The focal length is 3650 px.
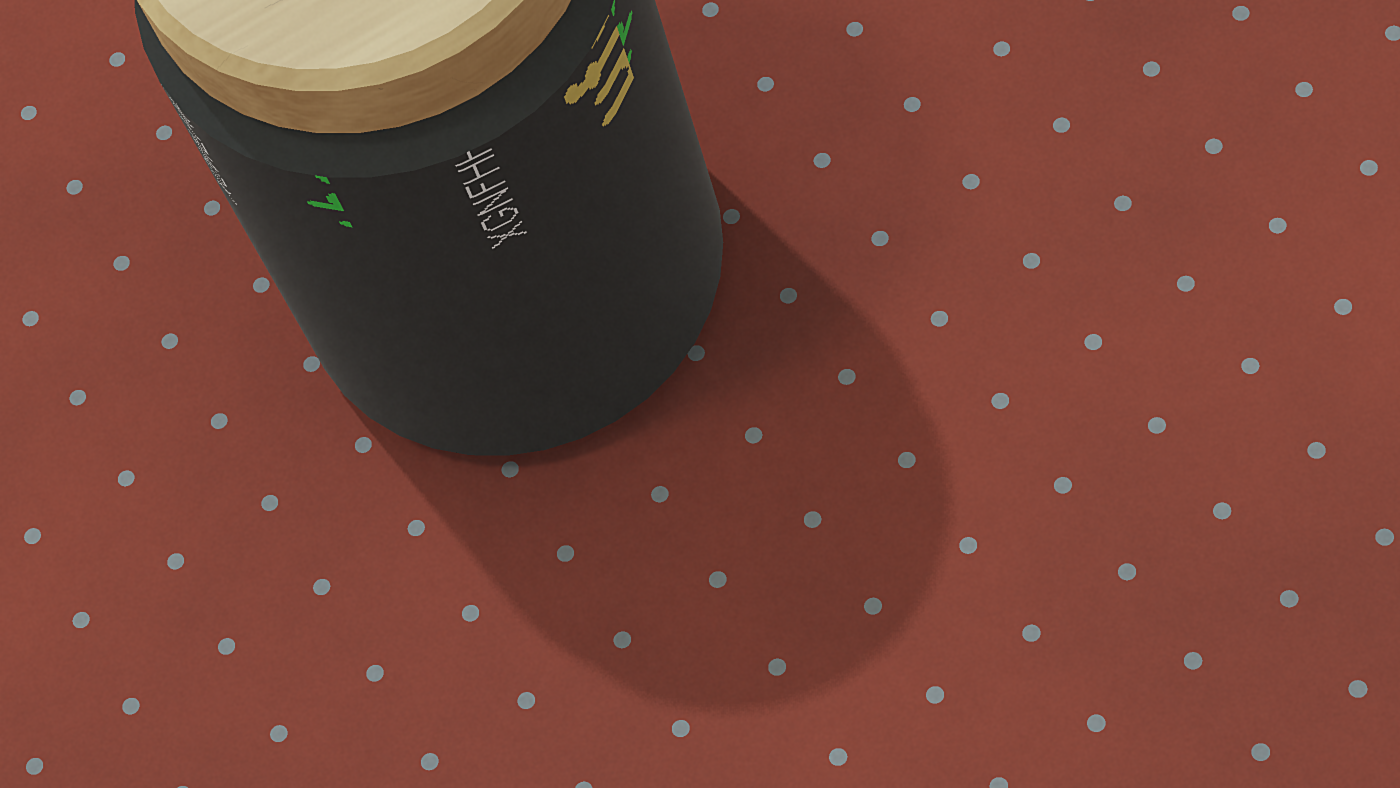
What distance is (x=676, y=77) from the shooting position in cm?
51.7

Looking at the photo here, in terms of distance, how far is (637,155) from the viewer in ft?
1.63

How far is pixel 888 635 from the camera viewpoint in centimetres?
53.2

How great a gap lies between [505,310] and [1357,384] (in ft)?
0.42

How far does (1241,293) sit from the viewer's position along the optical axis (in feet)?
1.79

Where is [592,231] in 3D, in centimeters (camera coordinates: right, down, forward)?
(-1.5, -2.2, 49.9)

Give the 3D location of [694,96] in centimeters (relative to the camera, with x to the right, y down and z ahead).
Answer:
(-0.1, -4.7, 57.4)

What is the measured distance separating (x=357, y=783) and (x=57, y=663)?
5.2cm

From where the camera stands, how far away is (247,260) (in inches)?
22.58

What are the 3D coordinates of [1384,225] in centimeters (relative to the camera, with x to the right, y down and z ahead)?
(10.3, -2.5, 54.7)

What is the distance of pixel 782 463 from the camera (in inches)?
21.48

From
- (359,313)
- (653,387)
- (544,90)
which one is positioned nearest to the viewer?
(544,90)

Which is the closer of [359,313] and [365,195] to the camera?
[365,195]

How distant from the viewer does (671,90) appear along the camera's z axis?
50.9cm

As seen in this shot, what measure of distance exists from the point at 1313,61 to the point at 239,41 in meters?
0.19

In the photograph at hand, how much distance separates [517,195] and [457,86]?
0.03 meters

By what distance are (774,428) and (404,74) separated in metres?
0.12

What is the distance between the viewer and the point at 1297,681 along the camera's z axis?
52.0 cm

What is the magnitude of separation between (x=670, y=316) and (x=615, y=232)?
0.03 meters

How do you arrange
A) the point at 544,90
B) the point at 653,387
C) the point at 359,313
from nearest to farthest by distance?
the point at 544,90
the point at 359,313
the point at 653,387

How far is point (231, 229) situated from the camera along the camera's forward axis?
0.58 metres

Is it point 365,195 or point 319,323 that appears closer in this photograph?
point 365,195
